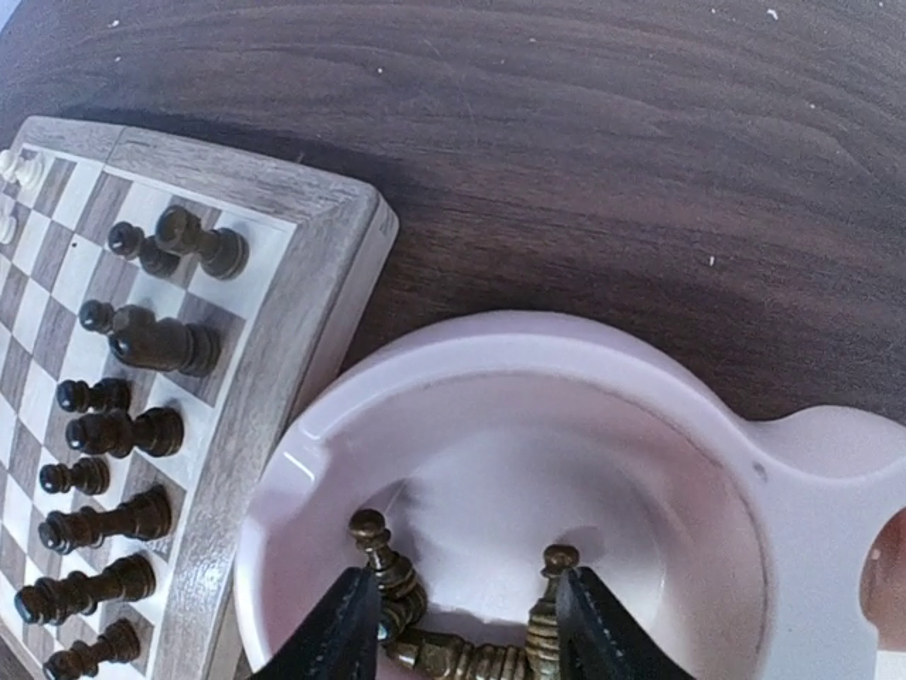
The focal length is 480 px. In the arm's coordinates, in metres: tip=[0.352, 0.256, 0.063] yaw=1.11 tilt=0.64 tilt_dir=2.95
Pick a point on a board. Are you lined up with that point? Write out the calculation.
Board: at (319, 230)
Where the gripper would land if it went straight down: (497, 543)
Gap right in the image ~ -0.050 m
Gap up in the image ~ 0.097 m
Image right, in the arm's axes = (cos(yaw), sin(yaw)) = (cos(1.11), sin(1.11)) = (0.445, 0.896)
Image up, in the arm's axes = (-sin(yaw), cos(yaw)) = (-0.896, 0.445)
Move = gap right * image right + gap up * image up = -0.050 * (0.445, 0.896) + 0.097 * (-0.896, 0.445) = (-0.109, -0.002) m
Goal = tip + move = (0.352, 0.256) + (-0.109, -0.002) = (0.243, 0.254) m
Length of the move = sqrt((-0.109)**2 + (-0.002)**2) = 0.109 m
Lined up (within 0.02 m)? 0.109 >= 0.02, so no
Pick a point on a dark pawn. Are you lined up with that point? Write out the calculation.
Dark pawn: at (221, 248)
Where the gripper would land if it went straight down: (497, 543)
Gap right in the image ~ -0.079 m
Gap up in the image ~ 0.090 m
Image right, in the arm's axes = (cos(yaw), sin(yaw)) = (cos(1.11), sin(1.11)) = (0.445, 0.896)
Image up, in the arm's axes = (-sin(yaw), cos(yaw)) = (-0.896, 0.445)
Move = gap right * image right + gap up * image up = -0.079 * (0.445, 0.896) + 0.090 * (-0.896, 0.445) = (-0.116, -0.031) m
Goal = tip + move = (0.352, 0.256) + (-0.116, -0.031) = (0.236, 0.225) m
Length of the move = sqrt((-0.116)**2 + (-0.031)**2) = 0.120 m
Lined up (within 0.02 m)? 0.120 >= 0.02, so no
